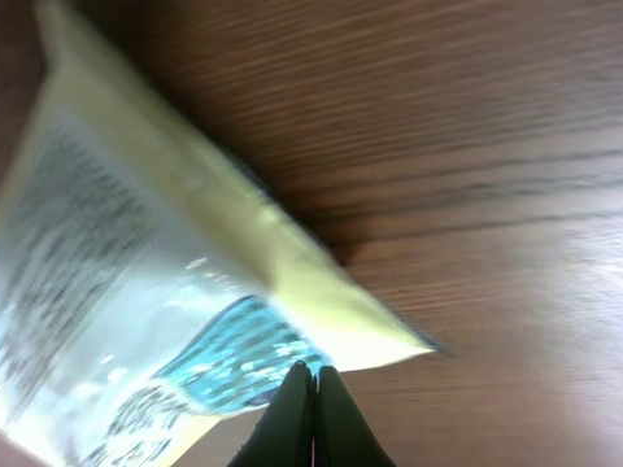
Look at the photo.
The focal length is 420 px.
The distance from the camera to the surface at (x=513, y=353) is 15.9 cm.
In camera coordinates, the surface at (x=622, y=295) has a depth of 14.0 cm.
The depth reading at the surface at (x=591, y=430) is 17.3 cm.
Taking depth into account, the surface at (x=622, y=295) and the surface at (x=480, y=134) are 7.6 cm apart.
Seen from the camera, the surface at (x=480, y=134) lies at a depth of 12.2 cm.
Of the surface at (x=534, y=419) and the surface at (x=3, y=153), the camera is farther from the surface at (x=534, y=419).
